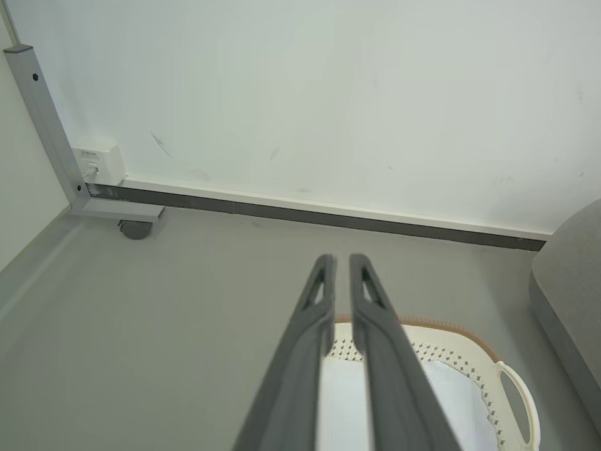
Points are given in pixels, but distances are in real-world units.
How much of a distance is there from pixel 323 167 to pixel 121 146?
0.480 metres

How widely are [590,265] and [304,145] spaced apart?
607 mm

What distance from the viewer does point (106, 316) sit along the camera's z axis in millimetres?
590

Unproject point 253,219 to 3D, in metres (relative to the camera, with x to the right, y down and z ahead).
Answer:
(-0.124, -0.015, 0.846)

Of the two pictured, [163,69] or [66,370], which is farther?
[163,69]

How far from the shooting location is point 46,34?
63.7cm

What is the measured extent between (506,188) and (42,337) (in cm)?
102.5

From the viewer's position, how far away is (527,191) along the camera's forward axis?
723 millimetres

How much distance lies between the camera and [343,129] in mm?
686

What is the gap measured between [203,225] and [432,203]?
1.959 ft

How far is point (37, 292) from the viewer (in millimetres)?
621

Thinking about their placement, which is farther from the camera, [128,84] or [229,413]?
[128,84]

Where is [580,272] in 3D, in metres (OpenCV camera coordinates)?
(0.499, 0.082, 0.479)

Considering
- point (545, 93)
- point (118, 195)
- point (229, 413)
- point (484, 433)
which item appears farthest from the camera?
point (118, 195)

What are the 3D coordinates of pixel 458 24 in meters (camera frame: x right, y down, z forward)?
(0.291, -0.372, 0.540)

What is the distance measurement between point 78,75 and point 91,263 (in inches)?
15.51

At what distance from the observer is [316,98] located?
65.4cm

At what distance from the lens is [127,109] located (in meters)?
0.716

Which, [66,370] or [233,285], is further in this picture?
[233,285]

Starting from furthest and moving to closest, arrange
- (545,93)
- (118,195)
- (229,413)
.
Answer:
(118,195) > (545,93) > (229,413)

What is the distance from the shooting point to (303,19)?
0.572m

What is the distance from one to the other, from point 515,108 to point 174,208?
33.66 inches

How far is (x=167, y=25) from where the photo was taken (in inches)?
23.86
